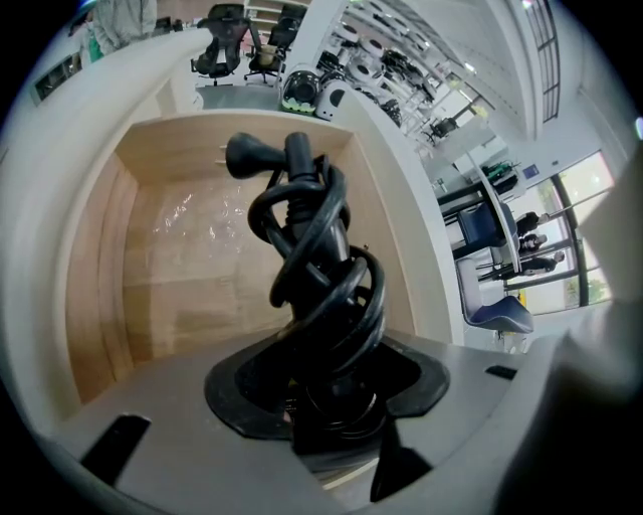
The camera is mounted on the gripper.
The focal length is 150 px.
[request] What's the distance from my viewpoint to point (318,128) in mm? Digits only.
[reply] 125
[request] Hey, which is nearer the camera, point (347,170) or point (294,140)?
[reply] point (294,140)
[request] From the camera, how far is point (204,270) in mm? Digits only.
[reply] 116
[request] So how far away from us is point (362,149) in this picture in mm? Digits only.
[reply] 130
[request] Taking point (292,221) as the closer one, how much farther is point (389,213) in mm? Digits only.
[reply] 32
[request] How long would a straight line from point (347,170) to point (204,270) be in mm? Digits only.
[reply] 173
